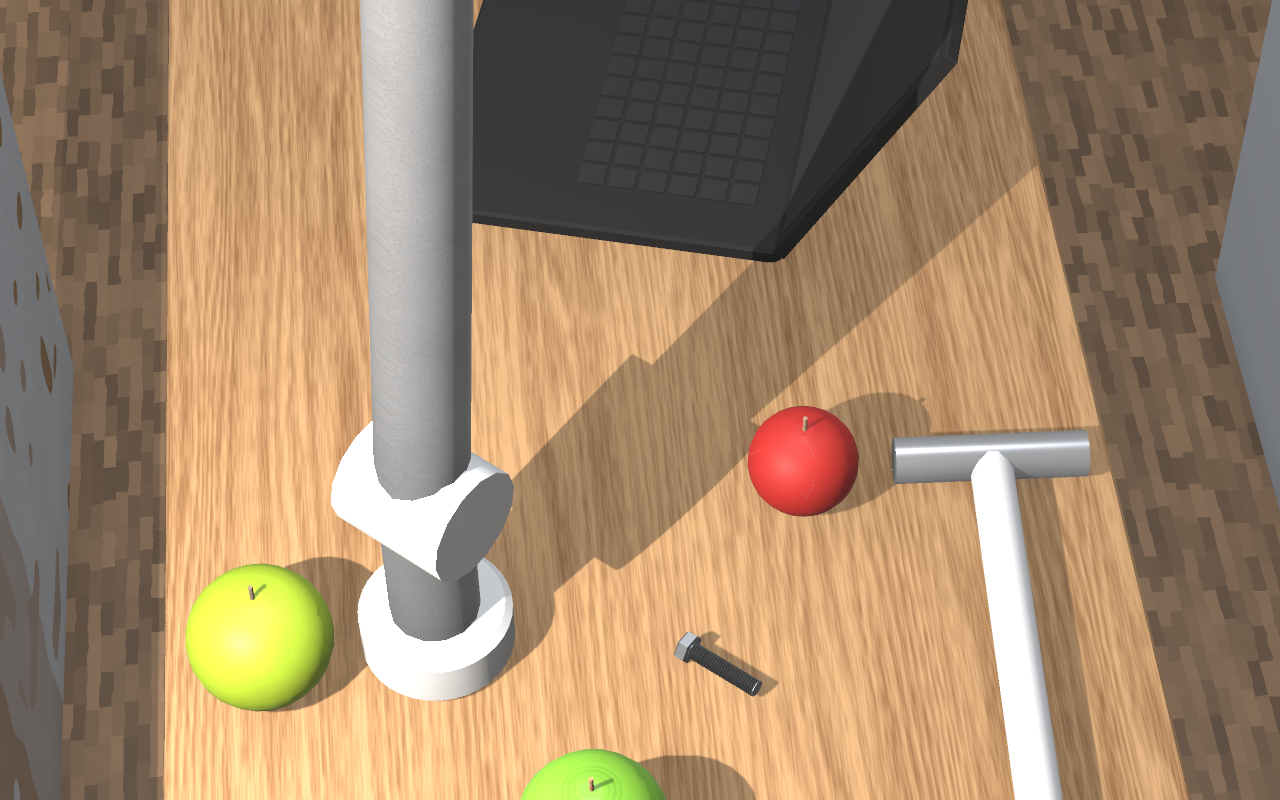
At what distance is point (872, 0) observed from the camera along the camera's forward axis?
187.6 centimetres

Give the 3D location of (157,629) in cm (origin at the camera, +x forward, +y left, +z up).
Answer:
(251.3, 39.8, -18.9)

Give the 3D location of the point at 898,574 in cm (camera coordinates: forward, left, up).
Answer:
(170.8, -14.5, -9.8)

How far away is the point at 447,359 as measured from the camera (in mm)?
1476

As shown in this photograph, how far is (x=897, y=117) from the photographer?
1.733 metres

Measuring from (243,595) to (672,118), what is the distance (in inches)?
18.47

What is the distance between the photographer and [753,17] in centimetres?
196.8

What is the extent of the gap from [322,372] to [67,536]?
2.722 feet

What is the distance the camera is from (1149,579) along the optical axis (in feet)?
8.309

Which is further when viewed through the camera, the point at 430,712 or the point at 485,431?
the point at 485,431

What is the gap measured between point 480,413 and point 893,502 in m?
0.247

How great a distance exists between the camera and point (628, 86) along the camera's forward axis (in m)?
1.930

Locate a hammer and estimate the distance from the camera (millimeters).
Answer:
(1006, 571), 1677 millimeters

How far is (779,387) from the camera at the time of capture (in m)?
1.793

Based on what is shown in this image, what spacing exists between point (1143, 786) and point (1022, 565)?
0.465 feet

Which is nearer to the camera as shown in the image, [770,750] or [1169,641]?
[770,750]

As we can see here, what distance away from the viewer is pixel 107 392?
2.671 meters

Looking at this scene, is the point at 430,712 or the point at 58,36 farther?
the point at 58,36
